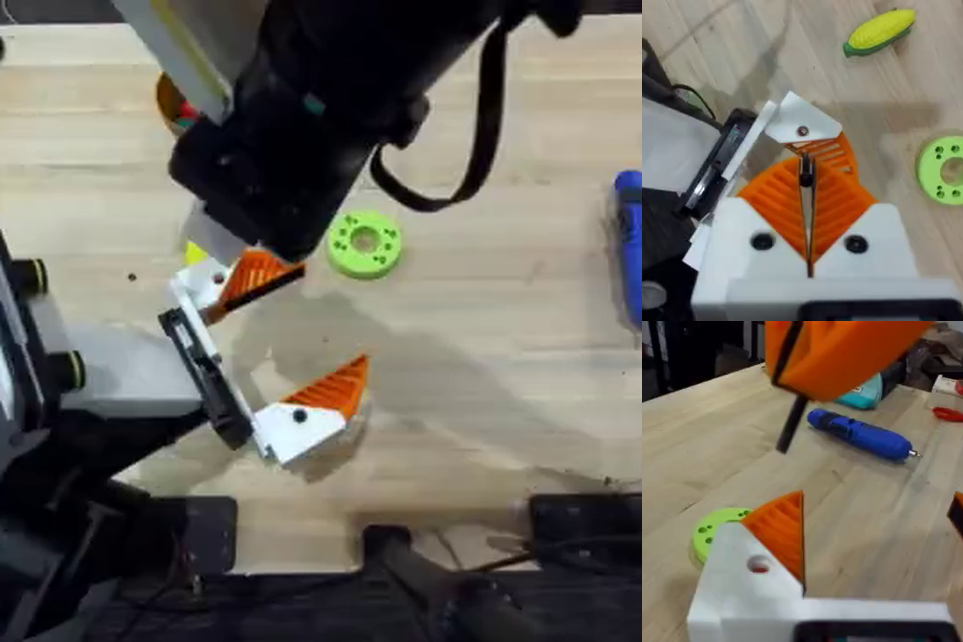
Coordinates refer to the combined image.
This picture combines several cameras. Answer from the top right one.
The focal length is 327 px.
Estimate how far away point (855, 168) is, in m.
0.270
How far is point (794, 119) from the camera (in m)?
0.261
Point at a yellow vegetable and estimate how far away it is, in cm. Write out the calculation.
Position in the image: (879, 32)
Edge pixels: (872, 19), (886, 45)
Size in the image = √((886 - 872)² + (45 - 19)²) = 30 px
Actual size ≈ 3.6 cm
Depth = focal length · actual size / size in the image = 327 · 3.6 / 30 = 39.2 cm
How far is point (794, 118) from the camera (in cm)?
26.1
